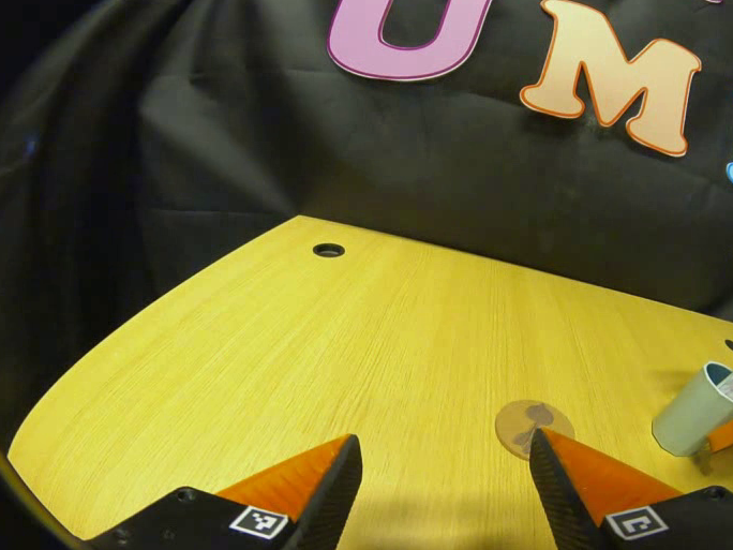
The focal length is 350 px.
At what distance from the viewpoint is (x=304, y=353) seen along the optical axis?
0.358m

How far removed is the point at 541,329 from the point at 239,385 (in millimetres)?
400

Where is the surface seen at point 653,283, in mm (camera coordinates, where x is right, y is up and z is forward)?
(596, -9, 539)

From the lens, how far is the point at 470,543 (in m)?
0.169

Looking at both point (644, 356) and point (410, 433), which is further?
point (644, 356)

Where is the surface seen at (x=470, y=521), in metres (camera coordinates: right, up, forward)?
(0.065, -0.211, 0.187)

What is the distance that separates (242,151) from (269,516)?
67.6 cm

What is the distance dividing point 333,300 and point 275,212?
32.1 cm

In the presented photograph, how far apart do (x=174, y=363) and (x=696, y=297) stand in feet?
3.167

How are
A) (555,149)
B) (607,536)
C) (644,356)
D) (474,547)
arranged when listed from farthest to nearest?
(555,149) → (644,356) → (474,547) → (607,536)

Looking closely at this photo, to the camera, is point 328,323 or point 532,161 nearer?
point 328,323

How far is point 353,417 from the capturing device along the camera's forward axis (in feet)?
0.934

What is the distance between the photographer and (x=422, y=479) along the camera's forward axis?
226 millimetres

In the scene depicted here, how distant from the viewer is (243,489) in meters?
0.091

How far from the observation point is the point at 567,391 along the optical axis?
1.057 ft

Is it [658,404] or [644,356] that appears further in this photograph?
[644,356]

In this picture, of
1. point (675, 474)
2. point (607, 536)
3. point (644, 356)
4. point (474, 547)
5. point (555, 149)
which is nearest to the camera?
point (607, 536)

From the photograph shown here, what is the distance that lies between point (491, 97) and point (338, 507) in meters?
0.624

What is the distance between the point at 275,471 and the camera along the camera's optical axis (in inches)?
4.19

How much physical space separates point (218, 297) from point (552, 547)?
0.477m

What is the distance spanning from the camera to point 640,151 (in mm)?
440

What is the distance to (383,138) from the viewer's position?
1.890 feet

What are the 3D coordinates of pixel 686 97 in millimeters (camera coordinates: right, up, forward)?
(557, 417, 347)
